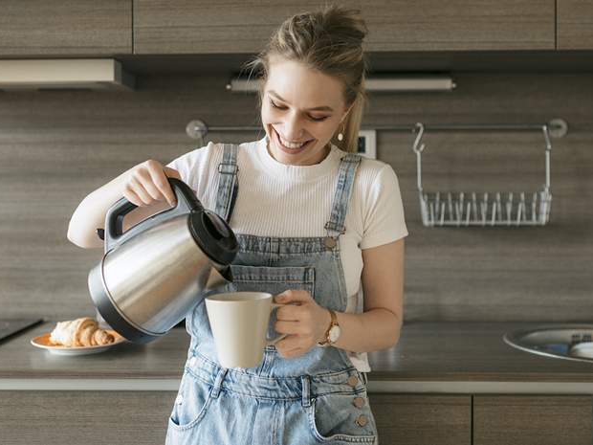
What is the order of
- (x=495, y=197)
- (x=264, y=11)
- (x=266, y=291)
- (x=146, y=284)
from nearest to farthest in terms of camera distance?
(x=146, y=284) → (x=266, y=291) → (x=264, y=11) → (x=495, y=197)

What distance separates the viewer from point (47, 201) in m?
2.09

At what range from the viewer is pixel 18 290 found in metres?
2.11

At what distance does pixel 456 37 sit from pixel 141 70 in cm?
83

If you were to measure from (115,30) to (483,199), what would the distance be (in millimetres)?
1064

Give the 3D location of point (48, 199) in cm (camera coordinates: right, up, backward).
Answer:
(-70, 7, -209)

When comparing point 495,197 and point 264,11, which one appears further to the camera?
point 495,197

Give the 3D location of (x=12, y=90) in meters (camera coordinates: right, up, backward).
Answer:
(-0.79, 0.37, -2.06)

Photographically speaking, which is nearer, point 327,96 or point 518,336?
point 327,96

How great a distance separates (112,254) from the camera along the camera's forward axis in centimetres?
108

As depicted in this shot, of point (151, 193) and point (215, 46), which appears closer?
point (151, 193)

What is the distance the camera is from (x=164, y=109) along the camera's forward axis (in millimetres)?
2059

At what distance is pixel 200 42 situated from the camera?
1.71 meters

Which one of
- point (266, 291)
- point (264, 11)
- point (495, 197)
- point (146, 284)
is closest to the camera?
point (146, 284)

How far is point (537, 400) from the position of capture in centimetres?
147

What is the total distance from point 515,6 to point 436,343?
81 centimetres

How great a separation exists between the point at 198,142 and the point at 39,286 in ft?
2.02

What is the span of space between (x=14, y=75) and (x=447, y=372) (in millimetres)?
1220

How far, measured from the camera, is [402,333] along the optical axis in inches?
73.7

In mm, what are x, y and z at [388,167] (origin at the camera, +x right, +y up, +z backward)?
(165, 97, -1299)

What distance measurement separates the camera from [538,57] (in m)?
1.78

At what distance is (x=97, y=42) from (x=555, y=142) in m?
1.24

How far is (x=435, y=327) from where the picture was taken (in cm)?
194
